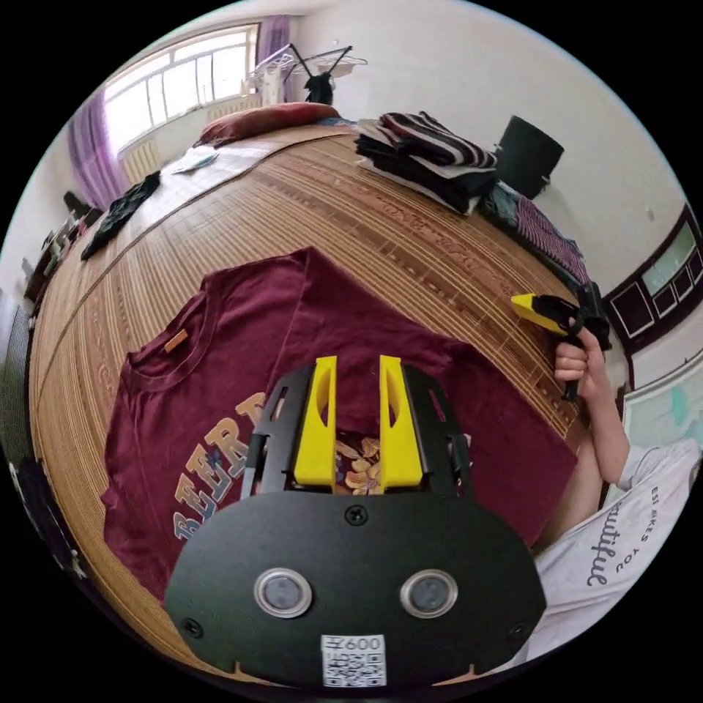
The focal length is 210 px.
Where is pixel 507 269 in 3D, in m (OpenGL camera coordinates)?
(0.327, 0.187, -0.348)

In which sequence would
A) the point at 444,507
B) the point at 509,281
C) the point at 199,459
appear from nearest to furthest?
the point at 444,507 < the point at 199,459 < the point at 509,281

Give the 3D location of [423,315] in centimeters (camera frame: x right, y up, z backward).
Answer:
(11.7, 7.0, -33.5)

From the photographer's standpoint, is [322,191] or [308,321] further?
[322,191]

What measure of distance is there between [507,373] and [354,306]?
0.295m

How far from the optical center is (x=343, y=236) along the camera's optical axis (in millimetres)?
381

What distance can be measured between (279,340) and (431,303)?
263 millimetres

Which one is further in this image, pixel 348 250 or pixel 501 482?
pixel 348 250

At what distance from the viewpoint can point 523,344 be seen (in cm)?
31.2

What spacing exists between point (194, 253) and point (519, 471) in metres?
0.747

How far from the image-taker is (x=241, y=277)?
1.025ft

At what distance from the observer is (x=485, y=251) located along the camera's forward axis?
36.0cm

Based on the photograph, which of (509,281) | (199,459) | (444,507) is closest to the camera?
(444,507)

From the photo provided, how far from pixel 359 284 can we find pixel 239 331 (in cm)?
20.6

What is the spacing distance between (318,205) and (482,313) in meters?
0.426

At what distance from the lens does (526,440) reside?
0.857ft

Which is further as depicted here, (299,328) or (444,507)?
(299,328)

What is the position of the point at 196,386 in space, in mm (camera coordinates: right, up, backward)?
(-232, -43, -248)

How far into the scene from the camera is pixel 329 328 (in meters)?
0.300

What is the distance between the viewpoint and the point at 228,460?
224mm

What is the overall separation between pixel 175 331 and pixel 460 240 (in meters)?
0.574

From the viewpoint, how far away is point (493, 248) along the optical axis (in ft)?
1.203

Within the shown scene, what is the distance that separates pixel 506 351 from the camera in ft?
1.041
